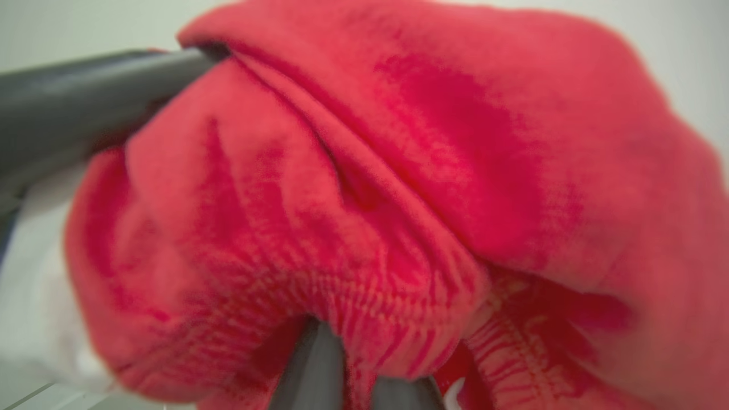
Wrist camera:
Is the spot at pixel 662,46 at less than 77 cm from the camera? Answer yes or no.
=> Yes
